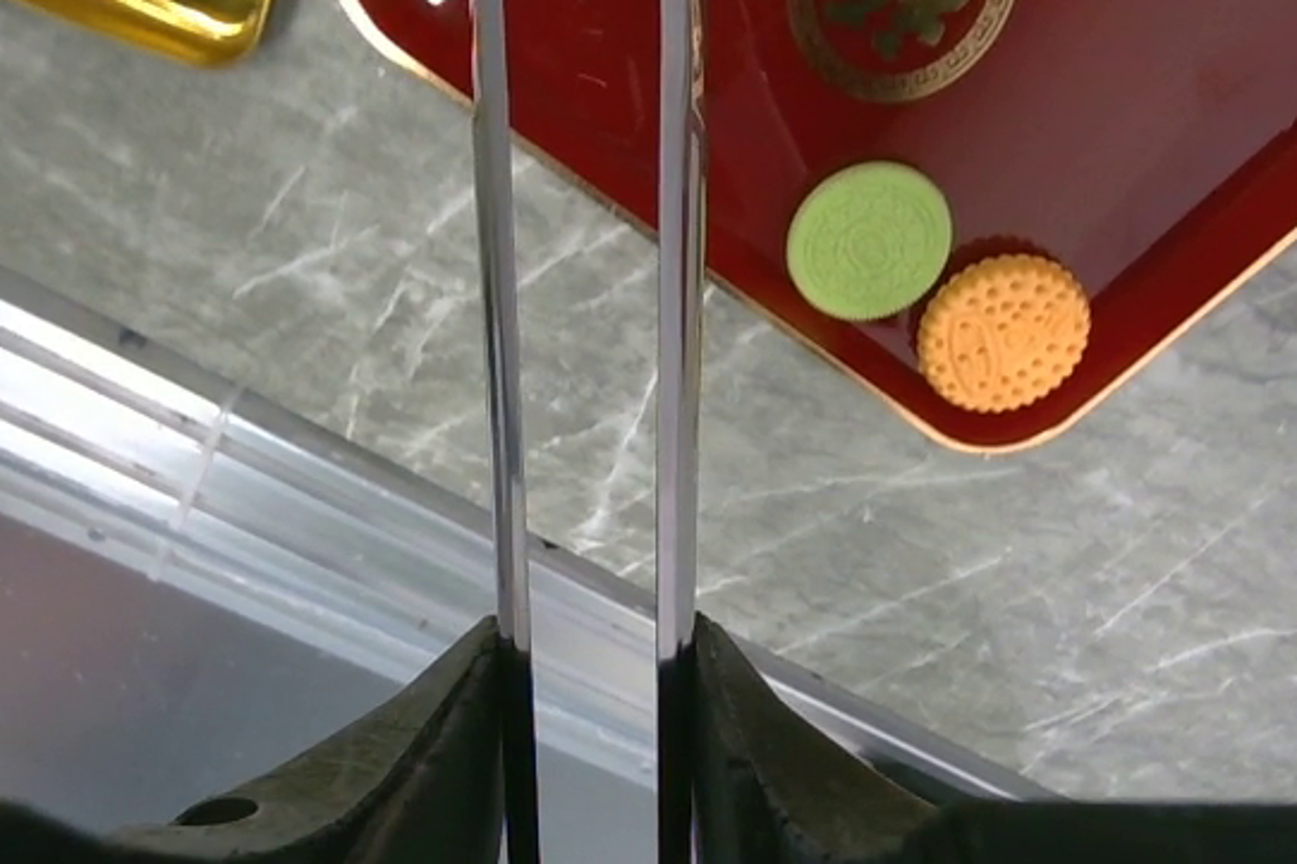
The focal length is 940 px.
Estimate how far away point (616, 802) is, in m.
0.439
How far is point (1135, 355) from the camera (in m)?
0.267
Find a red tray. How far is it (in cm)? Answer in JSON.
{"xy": [1190, 99], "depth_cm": 23.9}
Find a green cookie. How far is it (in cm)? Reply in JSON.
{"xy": [872, 240], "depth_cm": 25.7}
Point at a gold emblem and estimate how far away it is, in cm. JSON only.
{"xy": [903, 3], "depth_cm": 22.7}
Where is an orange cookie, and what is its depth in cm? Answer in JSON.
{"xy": [1003, 329], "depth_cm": 26.8}
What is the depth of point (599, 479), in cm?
32.5
